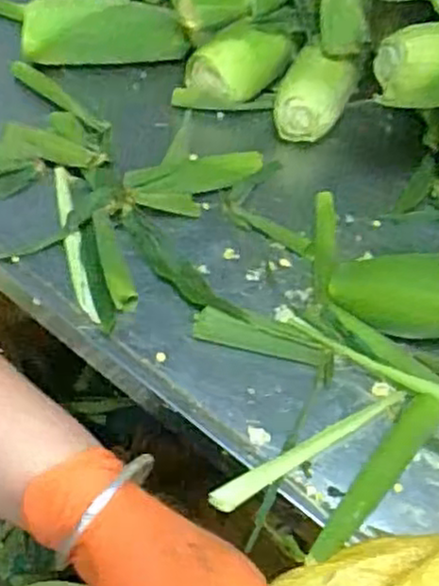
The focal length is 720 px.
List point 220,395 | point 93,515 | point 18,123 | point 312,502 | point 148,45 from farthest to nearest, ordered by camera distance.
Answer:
1. point 148,45
2. point 18,123
3. point 220,395
4. point 312,502
5. point 93,515

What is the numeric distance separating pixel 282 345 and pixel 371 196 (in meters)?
0.216

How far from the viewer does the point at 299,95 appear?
0.781 metres

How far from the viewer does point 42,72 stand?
858 mm

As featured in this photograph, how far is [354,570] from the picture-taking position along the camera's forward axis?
51.5 centimetres

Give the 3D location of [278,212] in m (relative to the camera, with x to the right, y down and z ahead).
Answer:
(0.061, -0.083, 0.758)

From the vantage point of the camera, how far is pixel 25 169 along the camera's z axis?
29.80 inches

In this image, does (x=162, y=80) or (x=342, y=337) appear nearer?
(x=342, y=337)

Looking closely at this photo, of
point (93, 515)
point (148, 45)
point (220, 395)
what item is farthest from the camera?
point (148, 45)

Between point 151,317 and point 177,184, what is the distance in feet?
0.513

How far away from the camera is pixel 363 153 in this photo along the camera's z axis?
0.807 m

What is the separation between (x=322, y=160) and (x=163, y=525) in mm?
558

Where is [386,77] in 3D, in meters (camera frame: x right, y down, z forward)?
(0.148, -0.190, 0.660)

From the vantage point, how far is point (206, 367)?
639 mm

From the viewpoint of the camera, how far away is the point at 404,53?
0.649 metres

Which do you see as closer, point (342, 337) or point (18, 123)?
point (342, 337)

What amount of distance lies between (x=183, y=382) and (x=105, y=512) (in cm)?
30.7

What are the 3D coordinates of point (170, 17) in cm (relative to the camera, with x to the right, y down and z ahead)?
(-5.7, -31.6, 85.7)

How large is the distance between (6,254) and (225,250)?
0.214 meters

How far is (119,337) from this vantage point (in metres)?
0.647

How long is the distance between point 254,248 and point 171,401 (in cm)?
18.9

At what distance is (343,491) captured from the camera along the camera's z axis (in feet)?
1.877

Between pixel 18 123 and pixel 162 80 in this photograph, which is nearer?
pixel 18 123
